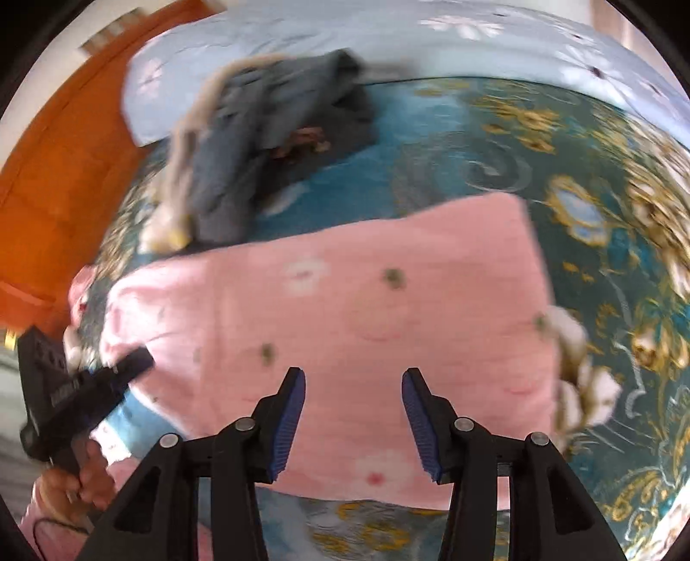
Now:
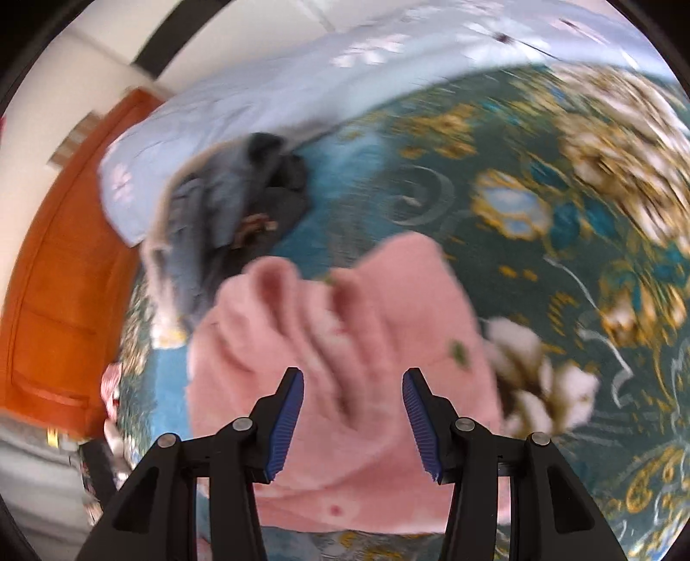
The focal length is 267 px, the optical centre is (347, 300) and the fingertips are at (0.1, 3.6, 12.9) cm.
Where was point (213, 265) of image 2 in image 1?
[250, 167]
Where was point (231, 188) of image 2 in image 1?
[302, 91]
